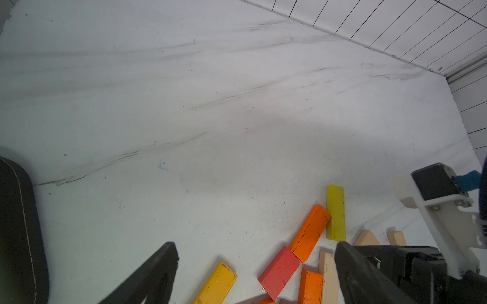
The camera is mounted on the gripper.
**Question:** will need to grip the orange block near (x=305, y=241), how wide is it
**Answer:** The breadth of the orange block near (x=305, y=241) is about 0.033 metres.

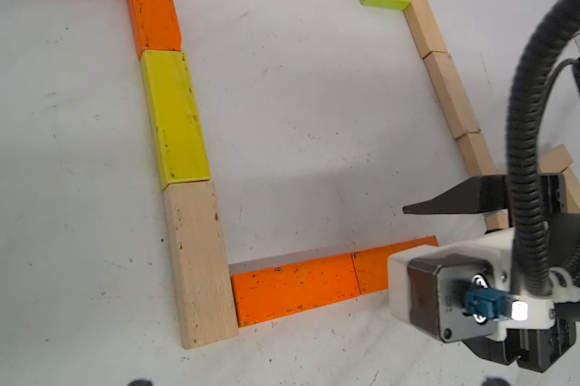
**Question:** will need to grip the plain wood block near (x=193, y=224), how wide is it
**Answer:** The breadth of the plain wood block near (x=193, y=224) is about 0.030 metres.

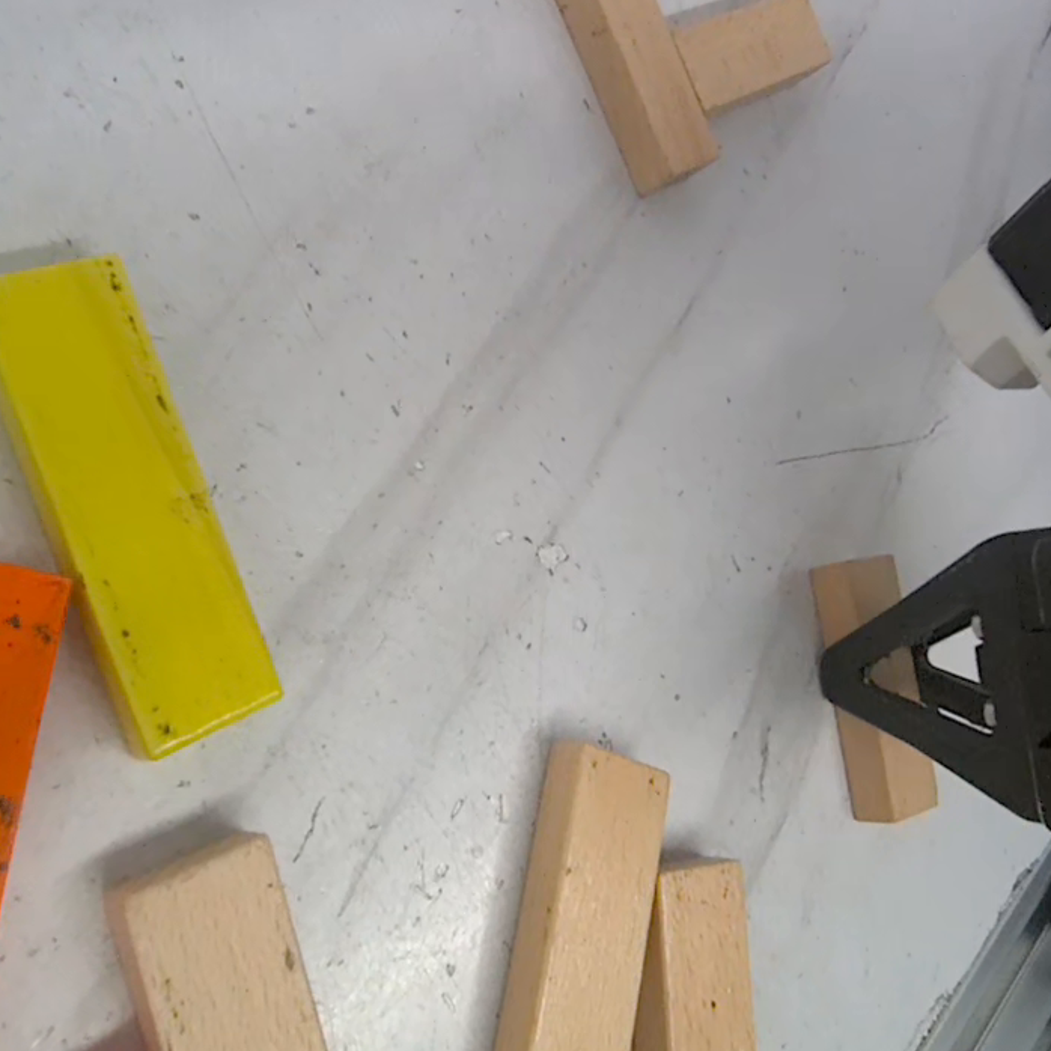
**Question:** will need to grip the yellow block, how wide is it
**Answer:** The breadth of the yellow block is about 0.030 metres.

